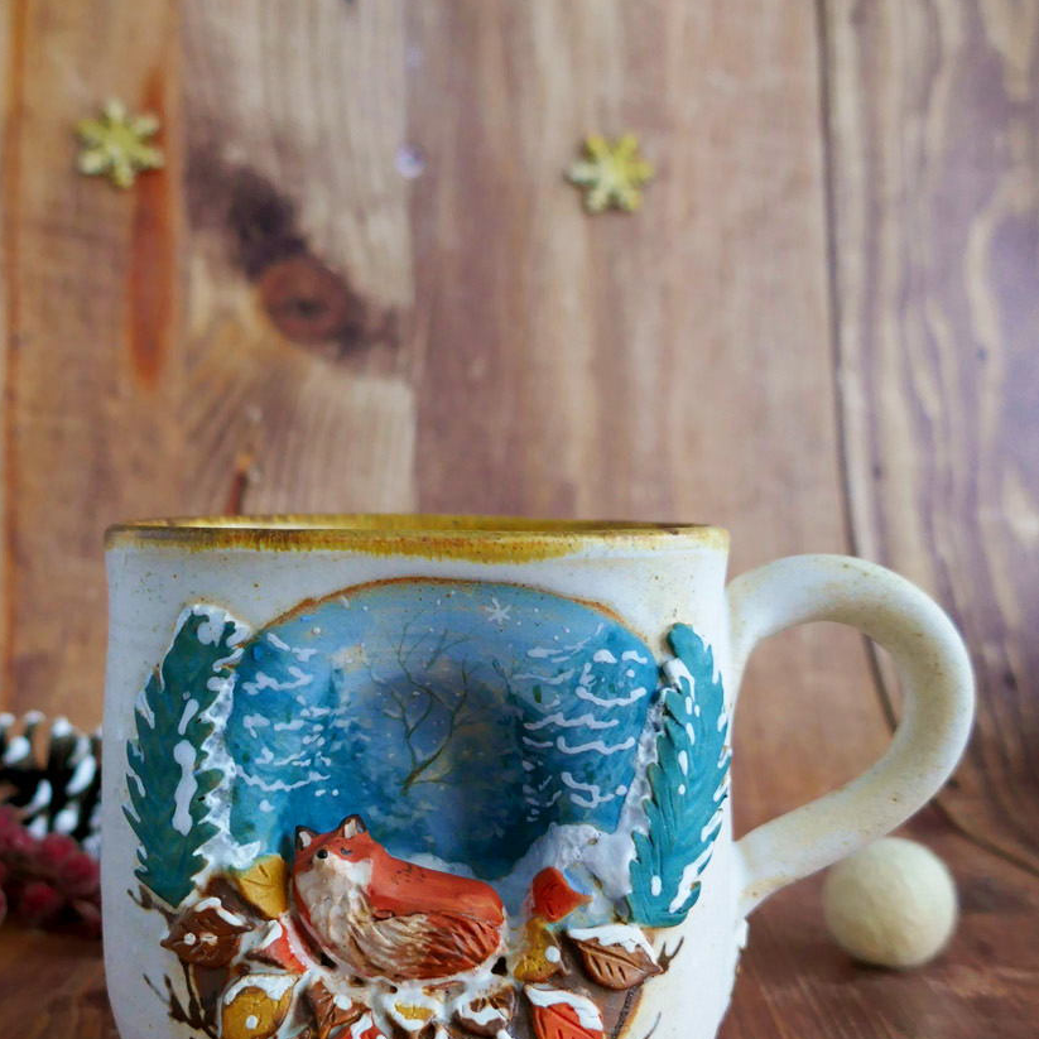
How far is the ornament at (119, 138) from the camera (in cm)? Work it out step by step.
Opposite edges: (119, 101), (120, 189)
Actual size ≈ 3.0 cm
Size in pixels = √((120 - 119)² + (189 - 101)²) = 88 px
Focal length ≈ 1240 px
Distance = focal length × actual size / size in pixels = 1240 × 3.0 / 88 = 42.3 cm
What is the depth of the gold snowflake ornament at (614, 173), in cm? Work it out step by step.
Opposite edges: (565, 173), (653, 173)
Actual size ≈ 3.2 cm
Size in pixels = 653 - 565 = 88 px
Distance = focal length × actual size / size in pixels = 1240 × 3.2 / 88 = 45.1 cm
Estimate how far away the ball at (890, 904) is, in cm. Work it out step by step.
Opposite edges: (821, 904), (958, 904)
Actual size ≈ 2.7 cm
Size in pixels = 958 - 821 = 137 px
Distance = focal length × actual size / size in pixels = 1240 × 2.7 / 137 = 24.4 cm
